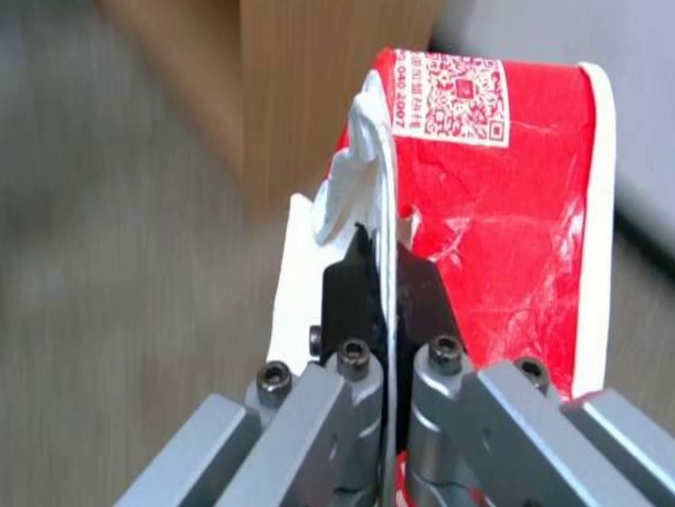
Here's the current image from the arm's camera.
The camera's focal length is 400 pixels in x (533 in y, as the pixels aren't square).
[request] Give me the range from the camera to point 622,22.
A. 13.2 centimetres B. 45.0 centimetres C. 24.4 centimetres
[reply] B
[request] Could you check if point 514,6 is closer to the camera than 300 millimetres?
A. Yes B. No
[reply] B
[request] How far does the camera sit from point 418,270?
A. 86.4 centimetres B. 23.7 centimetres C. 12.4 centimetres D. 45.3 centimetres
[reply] C
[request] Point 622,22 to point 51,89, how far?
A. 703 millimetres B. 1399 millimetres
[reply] A
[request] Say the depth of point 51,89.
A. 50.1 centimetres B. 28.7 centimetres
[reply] A
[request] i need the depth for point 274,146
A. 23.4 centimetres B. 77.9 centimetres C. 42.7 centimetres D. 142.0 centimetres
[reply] C
